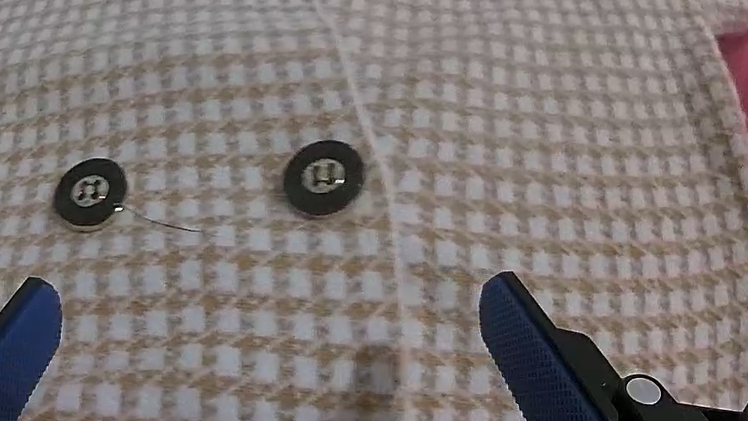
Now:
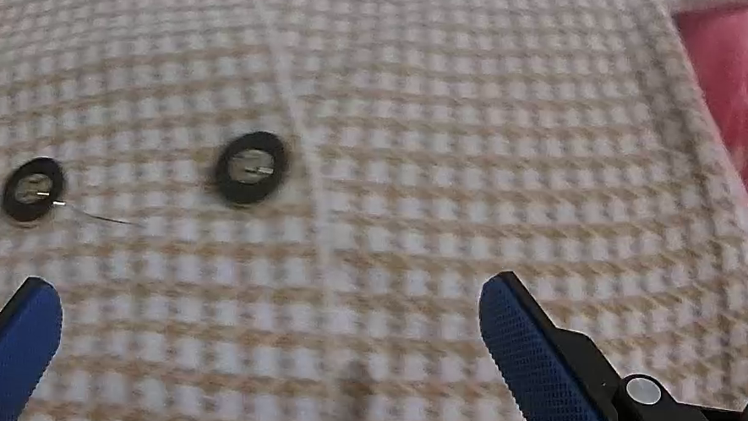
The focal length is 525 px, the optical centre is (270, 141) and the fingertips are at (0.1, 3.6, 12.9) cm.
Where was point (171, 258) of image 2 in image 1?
[243, 269]
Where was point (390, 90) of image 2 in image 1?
[453, 102]
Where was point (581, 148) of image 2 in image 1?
[634, 167]
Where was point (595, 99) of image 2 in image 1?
[646, 119]
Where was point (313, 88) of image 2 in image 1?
[377, 96]
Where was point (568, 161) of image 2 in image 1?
[622, 180]
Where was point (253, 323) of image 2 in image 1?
[329, 337]
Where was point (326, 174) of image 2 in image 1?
[397, 186]
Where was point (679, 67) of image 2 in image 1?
[725, 91]
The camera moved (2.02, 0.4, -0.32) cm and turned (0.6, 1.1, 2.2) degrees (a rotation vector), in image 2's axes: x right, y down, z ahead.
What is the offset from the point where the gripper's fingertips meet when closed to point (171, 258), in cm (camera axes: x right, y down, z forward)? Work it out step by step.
Same point in image 1: (243, 269)
Lens distortion: small
Without the rotation = (243, 269) rotated by (-0.6, -1.1, -2.2) degrees = (238, 276)
Disparity in x = 238 - 171 = 67 px
Pixels from centre = 238 - 270 = -32 px
Depth = (focal length * move right - pixels from centre * move ahead) / disparity = (525 * 2.02 - (-32) * (-0.32)) / 67 = (1060.5 - 10.24) / 67 = 1050.26 / 67 = 15.7 cm
Right of the camera ≈ -3.1 cm
Down from the camera ≈ 3.6 cm
Offset = (right, down, depth) - fingertips = (-3.1, 3.6, 15.7) - (0.1, 3.6, 12.9) = (-3.2, 0.0, 2.8) cm
If I closed now, would that point be between the fingertips? no
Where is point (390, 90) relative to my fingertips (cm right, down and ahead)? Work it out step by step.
Same point in image 1: (453, 102)
Lens distortion: too large to triangulate
Depth ≈ 19.7 cm
Right of the camera = (x - centre x) * depth / focal length = (390 - 270) * 19.7 / 525 = 4.5 cm
Down from the camera = (y - centre y) * depth / focal length = (90 - 141) * 19.7 / 525 = -1.9 cm
Offset = (right, down, depth) - fingertips = (4.5, -1.9, 19.7) - (0.1, 3.6, 12.9) = (4.4, -5.5, 6.8) cm
If I closed now, would that point be between the fingertips? no
